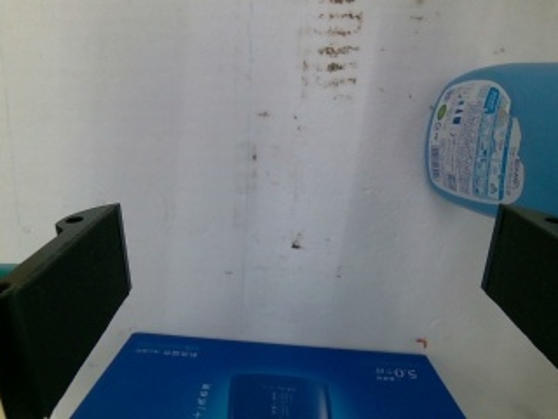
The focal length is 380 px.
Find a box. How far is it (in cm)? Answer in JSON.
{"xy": [278, 384], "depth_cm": 26.1}
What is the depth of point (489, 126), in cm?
20.1
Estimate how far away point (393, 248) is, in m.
0.299
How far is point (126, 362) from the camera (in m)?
0.272
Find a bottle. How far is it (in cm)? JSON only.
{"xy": [548, 149], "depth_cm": 15.6}
